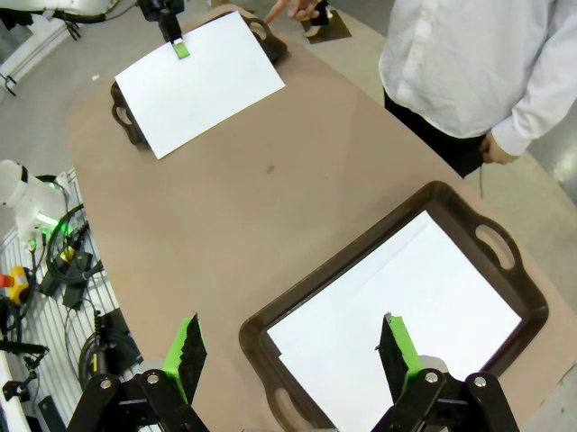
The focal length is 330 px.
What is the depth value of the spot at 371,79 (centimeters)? 170.3
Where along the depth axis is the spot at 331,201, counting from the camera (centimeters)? 51.2
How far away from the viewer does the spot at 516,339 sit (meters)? 0.374
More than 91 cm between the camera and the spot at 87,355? nope
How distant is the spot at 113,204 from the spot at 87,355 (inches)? 14.1
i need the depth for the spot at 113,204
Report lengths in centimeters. 58.7
